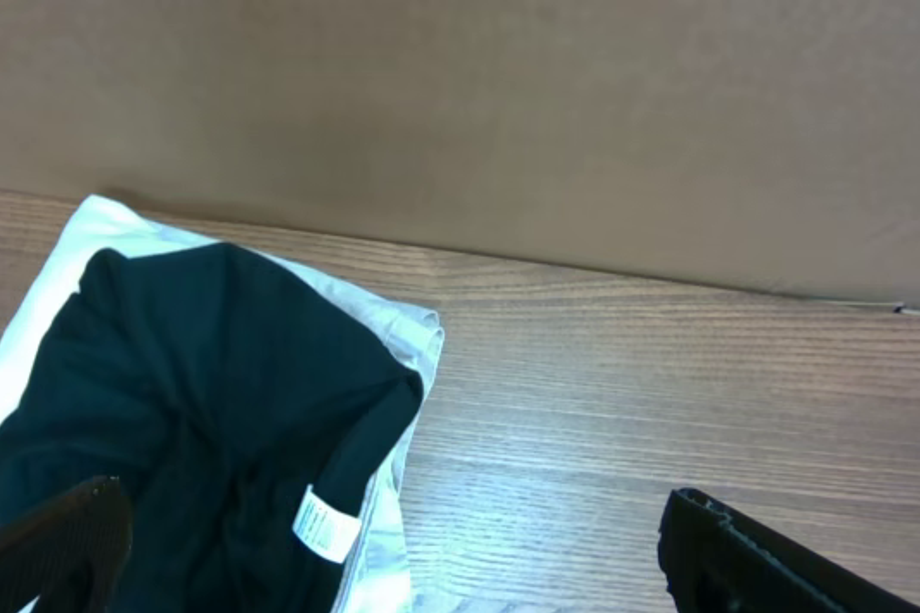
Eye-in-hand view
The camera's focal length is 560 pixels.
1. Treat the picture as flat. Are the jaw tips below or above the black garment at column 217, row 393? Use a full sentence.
The jaw tips appear below the black garment at column 217, row 393 in the picture.
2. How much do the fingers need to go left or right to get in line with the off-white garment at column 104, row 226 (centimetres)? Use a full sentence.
Relative to the jaws, the side-to-side position of the off-white garment at column 104, row 226 is 19.9 cm to the left.
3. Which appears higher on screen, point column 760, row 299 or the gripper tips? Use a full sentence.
Point column 760, row 299 is higher in the image.
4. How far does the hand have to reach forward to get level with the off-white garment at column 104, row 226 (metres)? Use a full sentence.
The approach depth from the fingertips to the off-white garment at column 104, row 226 is about 0.293 m.
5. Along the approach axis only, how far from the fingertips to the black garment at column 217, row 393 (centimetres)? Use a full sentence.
Projected onto the approach axis, the distance from the fingertips to the black garment at column 217, row 393 comes to 18.5 cm.
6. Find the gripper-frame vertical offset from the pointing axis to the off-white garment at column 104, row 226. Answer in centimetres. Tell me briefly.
It's 4.2 cm down in the gripper's frame.
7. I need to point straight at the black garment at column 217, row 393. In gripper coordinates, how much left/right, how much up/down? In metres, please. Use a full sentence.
Move the gripper 0.099 m to the left and 0.104 m down.
